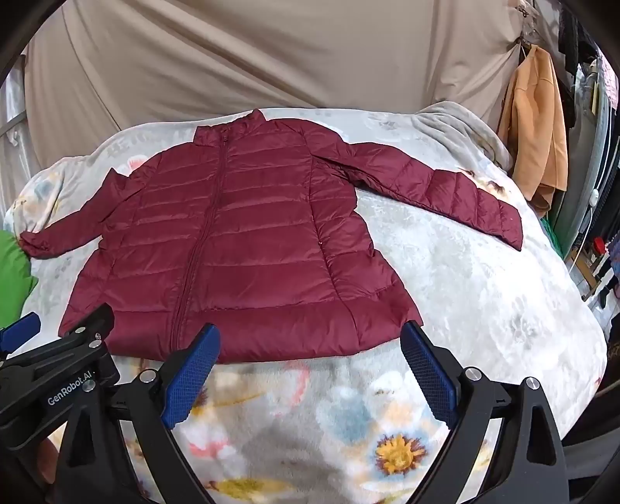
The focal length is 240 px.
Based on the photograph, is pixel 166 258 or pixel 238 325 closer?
pixel 238 325

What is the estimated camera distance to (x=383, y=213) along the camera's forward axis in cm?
39.9

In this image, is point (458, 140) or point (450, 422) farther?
point (458, 140)

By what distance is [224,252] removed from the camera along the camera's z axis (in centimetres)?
32.5

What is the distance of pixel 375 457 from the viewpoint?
18.4 cm

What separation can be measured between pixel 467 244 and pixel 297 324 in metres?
0.33

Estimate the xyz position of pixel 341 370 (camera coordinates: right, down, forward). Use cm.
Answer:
(3.7, 12.7, 25.1)

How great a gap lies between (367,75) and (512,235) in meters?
0.58

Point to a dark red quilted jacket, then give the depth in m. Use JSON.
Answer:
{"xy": [233, 248], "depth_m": 0.330}

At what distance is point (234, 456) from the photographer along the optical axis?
0.18m

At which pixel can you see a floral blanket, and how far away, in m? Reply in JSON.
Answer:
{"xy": [465, 295], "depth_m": 0.309}

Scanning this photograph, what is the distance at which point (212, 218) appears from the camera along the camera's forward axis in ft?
1.23

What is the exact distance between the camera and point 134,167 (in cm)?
54.3

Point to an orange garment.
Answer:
[535, 116]

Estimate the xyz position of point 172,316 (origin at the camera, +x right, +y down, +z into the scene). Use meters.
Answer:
(-0.172, 0.072, 0.261)

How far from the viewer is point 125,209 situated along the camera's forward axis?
0.40m

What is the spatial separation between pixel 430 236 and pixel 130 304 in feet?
1.58

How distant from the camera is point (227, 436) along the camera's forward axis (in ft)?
0.65

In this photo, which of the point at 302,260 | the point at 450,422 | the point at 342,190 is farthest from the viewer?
the point at 342,190

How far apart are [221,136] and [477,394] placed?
2.117 ft
